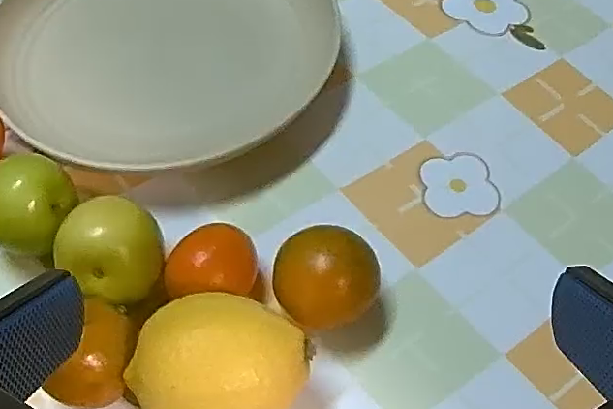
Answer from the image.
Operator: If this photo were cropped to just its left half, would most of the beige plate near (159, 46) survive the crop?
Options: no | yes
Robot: yes
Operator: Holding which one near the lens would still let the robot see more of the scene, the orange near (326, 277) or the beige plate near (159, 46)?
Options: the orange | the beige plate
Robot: the orange
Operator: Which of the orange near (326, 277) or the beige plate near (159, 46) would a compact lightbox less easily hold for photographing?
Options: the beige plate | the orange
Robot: the beige plate
